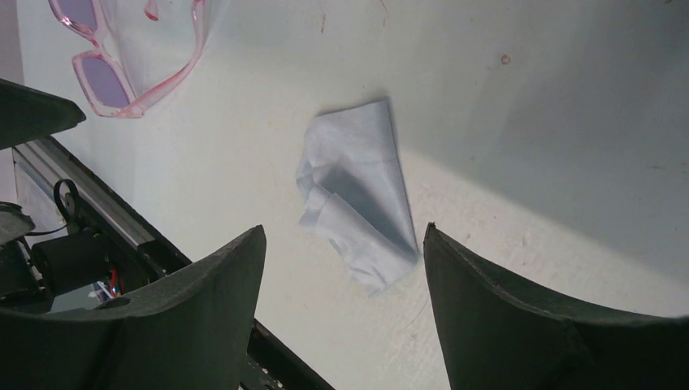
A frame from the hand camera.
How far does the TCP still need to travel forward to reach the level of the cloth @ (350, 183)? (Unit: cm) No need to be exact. That'd be 6 cm.
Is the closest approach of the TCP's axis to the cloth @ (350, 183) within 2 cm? No
